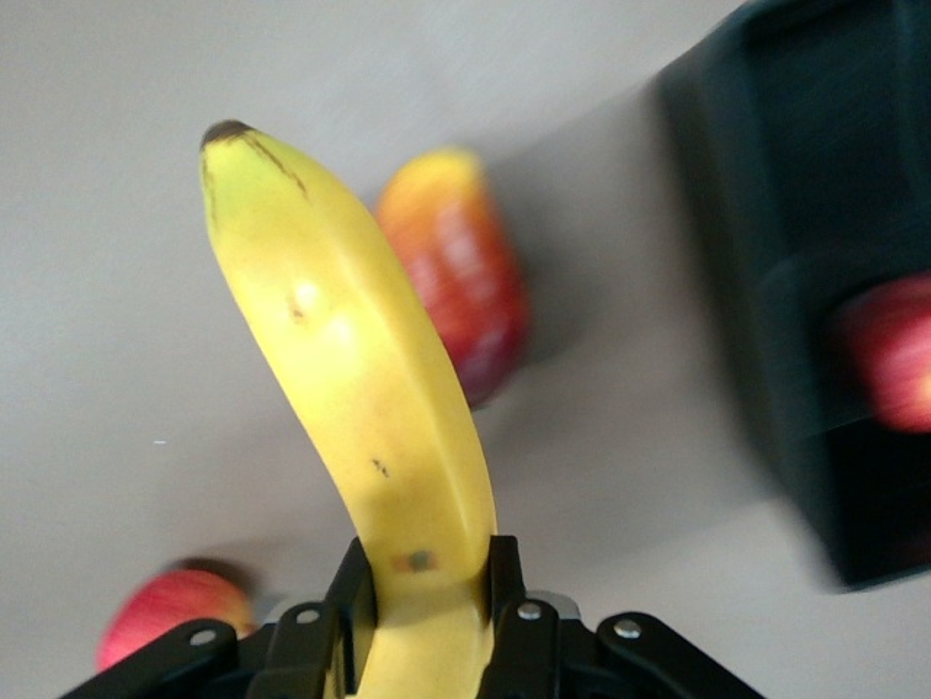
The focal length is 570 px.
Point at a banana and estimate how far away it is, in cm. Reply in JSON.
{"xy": [361, 350], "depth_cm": 11.9}
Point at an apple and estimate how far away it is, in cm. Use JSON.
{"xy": [889, 350], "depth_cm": 25.8}
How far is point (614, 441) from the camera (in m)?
0.33
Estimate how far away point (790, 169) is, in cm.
27.2
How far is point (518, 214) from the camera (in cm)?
28.0
